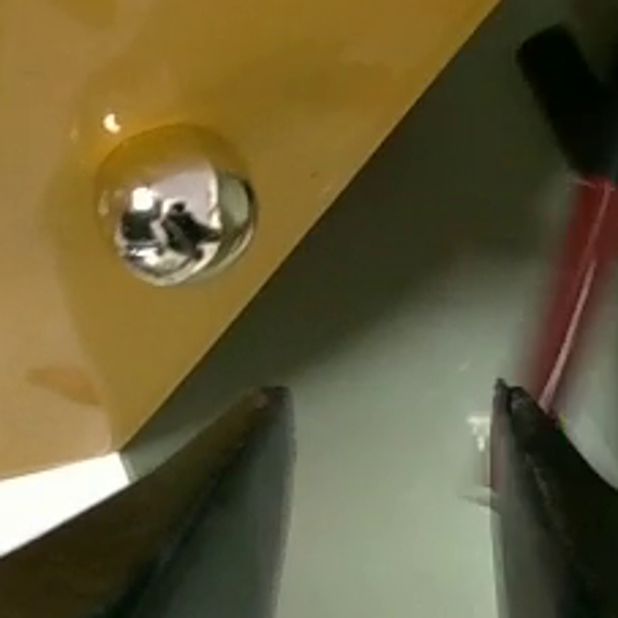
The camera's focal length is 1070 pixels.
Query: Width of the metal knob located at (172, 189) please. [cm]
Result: 2.1
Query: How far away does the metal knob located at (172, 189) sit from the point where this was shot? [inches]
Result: 5.7
